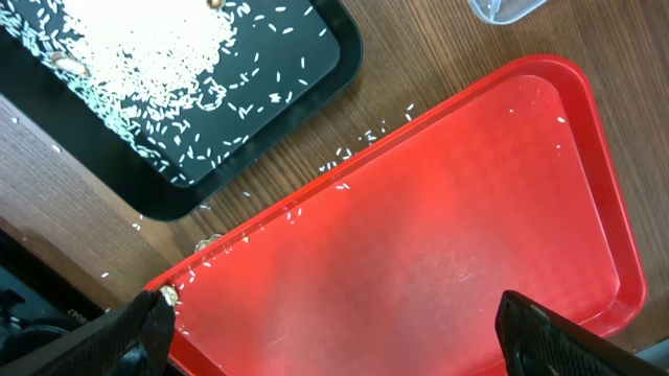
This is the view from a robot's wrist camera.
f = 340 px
Determine the lateral and vertical displacement of the end effector required to align it with the black tray @ (x=31, y=87) in the gripper's frame. Give it in cm. left by 19.6, up by 3.6
How far laterally do the gripper fingers have to travel to be aligned with the red serving tray @ (x=368, y=273), in cm? right by 3.0
If we only count the gripper's forward direction, how far is the black tray @ (x=31, y=87) from the fingertips, in cm? Number only. 15.3
How far must you still advance to be level with the red serving tray @ (x=368, y=273), in cm? Number only. 16.9
